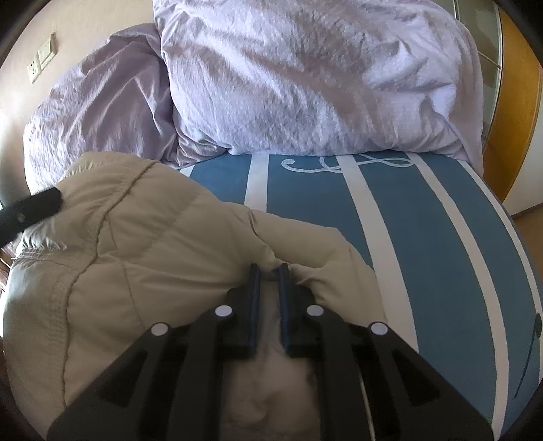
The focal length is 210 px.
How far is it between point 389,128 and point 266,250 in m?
0.263

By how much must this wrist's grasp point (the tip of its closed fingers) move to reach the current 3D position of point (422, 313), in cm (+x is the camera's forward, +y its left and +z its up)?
(0.5, -13.3, -4.6)

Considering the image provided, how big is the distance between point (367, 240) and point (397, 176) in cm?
12.3

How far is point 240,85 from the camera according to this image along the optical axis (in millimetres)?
225

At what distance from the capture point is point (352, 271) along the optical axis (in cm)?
11.6

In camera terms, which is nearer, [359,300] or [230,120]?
[359,300]

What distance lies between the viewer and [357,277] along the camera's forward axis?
114 mm

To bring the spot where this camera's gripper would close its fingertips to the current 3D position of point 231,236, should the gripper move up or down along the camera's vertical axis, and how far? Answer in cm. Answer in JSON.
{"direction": "up", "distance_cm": 2.7}

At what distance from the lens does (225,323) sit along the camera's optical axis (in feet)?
0.227

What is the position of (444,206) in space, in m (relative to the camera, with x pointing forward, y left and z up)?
(0.202, -0.226, 0.020)

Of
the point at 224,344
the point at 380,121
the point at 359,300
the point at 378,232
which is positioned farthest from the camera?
the point at 380,121

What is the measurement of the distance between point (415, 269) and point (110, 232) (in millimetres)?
245

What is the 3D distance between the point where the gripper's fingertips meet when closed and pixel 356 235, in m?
0.114

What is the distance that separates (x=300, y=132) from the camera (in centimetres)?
26.7

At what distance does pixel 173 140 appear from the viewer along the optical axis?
0.322m

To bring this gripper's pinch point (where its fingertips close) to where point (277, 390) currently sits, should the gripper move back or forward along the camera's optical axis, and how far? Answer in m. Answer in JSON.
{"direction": "back", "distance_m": 0.055}

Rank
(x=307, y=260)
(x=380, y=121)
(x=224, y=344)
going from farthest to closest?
(x=380, y=121) > (x=307, y=260) > (x=224, y=344)

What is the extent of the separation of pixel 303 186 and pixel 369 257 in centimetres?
12.2

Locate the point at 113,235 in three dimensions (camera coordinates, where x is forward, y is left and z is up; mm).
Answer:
(94, 90, -8)

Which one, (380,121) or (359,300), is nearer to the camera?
(359,300)

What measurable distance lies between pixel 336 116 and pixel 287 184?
112 mm

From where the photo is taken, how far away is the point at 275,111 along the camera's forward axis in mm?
243

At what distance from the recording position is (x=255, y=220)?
13.6 centimetres

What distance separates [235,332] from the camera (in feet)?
0.225

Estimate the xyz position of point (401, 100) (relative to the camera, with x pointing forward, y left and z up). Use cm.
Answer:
(23.0, -19.7, 18.2)

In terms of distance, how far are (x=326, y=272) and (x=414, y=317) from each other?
11.1 centimetres
